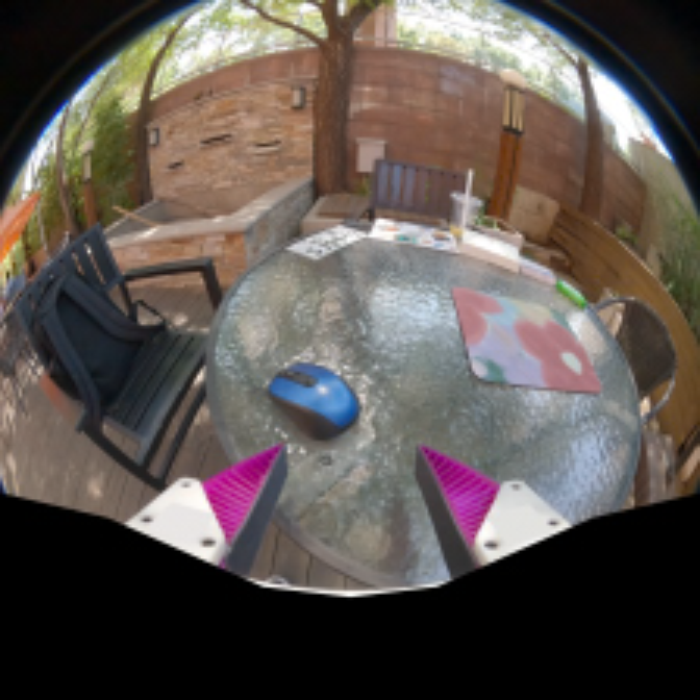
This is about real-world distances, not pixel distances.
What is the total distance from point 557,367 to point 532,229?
3713 millimetres

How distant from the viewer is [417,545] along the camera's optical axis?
0.171 meters

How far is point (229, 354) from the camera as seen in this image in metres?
0.309

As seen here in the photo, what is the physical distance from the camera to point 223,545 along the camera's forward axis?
0.061 m

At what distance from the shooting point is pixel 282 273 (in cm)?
45.1

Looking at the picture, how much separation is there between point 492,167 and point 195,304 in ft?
11.767

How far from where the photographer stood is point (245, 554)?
71mm

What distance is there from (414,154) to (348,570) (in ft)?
11.847

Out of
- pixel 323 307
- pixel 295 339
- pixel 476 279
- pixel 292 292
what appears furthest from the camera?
pixel 476 279

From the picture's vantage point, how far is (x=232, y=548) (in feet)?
0.208

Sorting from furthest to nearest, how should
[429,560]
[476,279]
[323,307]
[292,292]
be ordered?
[476,279] > [292,292] > [323,307] > [429,560]

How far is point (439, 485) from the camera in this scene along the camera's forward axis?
103 millimetres

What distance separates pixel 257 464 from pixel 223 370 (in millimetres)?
195

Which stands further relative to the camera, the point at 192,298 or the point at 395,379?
the point at 192,298

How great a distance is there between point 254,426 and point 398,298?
0.279 m

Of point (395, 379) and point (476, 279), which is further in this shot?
point (476, 279)

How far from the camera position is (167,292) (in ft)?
5.815

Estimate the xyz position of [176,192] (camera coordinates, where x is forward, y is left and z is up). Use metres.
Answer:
(2.817, 2.506, 2.262)

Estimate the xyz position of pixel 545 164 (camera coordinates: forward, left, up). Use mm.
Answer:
(2211, -2610, 2480)

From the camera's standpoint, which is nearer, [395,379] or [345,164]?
[395,379]

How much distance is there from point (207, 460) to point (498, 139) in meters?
4.113

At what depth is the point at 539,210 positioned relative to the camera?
8.625 feet

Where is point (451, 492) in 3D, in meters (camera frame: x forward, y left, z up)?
(0.101, -0.044, -0.062)
